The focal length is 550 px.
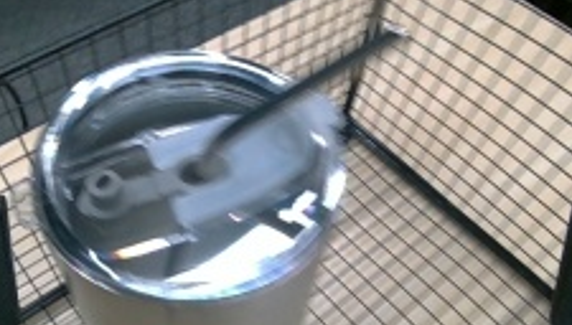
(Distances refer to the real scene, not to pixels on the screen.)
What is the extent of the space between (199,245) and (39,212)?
43mm

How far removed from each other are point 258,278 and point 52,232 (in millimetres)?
53

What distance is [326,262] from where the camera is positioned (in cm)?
33.2

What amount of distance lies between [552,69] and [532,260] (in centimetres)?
18.8

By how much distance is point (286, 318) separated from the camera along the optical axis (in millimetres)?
161

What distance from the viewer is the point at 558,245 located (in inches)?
14.27

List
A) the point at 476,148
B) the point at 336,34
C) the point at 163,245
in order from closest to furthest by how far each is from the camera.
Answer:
the point at 163,245, the point at 476,148, the point at 336,34

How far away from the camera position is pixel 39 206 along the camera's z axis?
0.139 m

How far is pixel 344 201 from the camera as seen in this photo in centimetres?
36.3

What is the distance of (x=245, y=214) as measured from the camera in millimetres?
147

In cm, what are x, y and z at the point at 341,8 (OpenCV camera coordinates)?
(4.7, -13.3, 49.2)

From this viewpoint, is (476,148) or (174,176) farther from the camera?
(476,148)

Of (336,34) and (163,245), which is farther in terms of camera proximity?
(336,34)

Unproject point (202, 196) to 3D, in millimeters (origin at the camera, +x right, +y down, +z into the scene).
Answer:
(-23, 10, 151)

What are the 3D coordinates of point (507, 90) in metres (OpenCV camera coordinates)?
(0.171, -0.056, 0.450)

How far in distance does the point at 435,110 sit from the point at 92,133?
12.56 inches

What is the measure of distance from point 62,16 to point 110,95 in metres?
1.380

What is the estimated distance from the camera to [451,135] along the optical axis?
0.414m

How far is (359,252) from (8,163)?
0.741 feet

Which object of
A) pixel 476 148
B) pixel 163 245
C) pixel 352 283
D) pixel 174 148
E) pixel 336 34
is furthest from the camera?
pixel 336 34

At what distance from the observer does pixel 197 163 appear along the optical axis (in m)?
0.155

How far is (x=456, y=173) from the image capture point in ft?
1.283

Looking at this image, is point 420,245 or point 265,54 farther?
point 265,54
